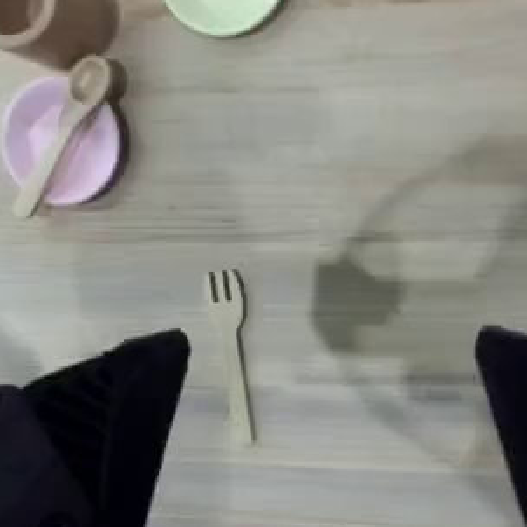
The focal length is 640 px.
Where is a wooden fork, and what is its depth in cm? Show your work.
Location: (224, 290)
Edges: (221, 273), (249, 443)
Span in the image = √((249 - 221)² + (443 - 273)²) = 172 px
True span ≈ 11.1 cm
Depth = focal length · true span / span in the image = 640 · 11.1 / 172 = 41.3 cm
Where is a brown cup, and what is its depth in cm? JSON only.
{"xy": [49, 27], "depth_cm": 34.3}
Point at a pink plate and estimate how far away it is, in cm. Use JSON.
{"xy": [30, 123], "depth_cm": 40.4}
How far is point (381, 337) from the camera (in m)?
0.393
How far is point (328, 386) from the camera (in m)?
0.402
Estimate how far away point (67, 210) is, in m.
0.414
